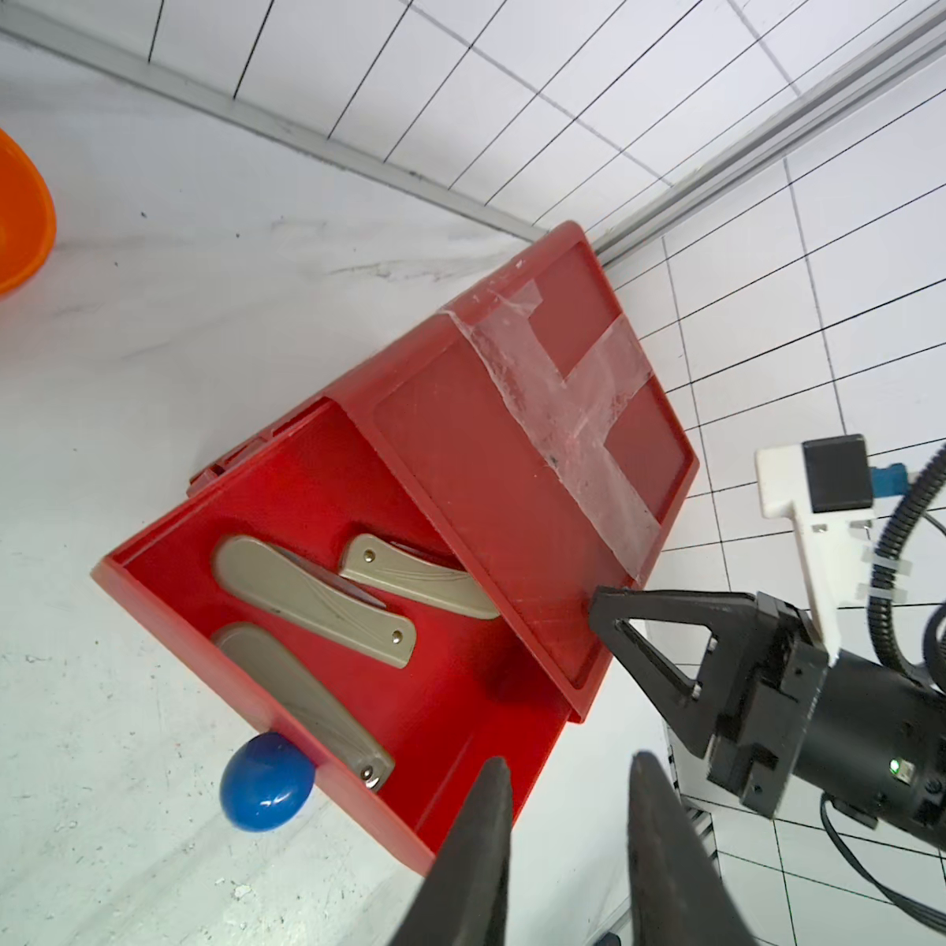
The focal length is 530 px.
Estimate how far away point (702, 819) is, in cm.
66.7
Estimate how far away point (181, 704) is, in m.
0.327
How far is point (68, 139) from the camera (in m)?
0.340
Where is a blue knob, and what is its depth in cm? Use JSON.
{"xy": [265, 779], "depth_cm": 18.6}
